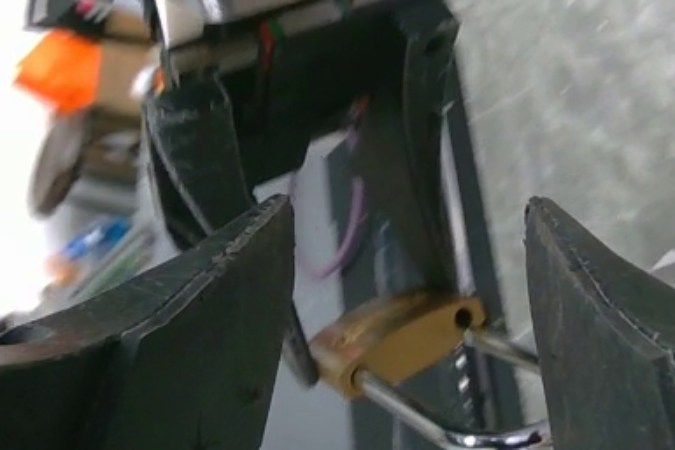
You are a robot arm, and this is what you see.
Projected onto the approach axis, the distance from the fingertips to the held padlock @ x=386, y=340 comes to 1.1 cm.
